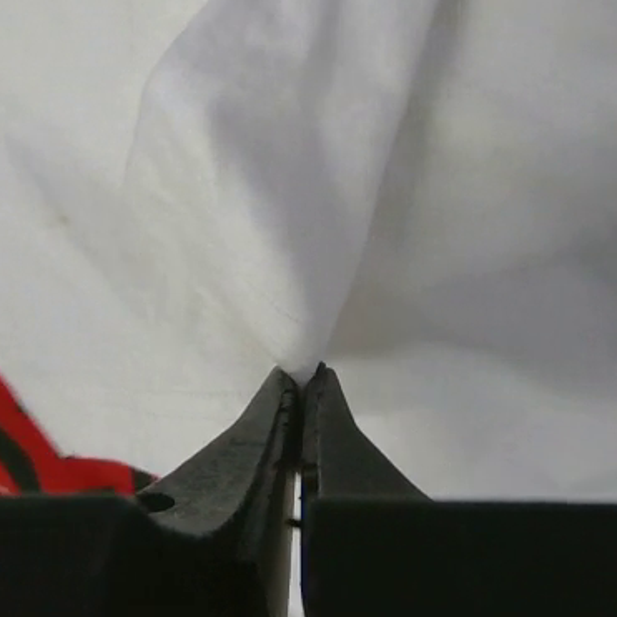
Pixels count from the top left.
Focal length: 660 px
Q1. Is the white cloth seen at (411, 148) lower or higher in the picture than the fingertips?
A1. Higher

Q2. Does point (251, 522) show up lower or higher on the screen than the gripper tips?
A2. Lower

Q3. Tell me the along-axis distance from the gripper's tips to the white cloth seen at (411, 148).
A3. 1.9 inches

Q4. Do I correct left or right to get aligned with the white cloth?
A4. Right

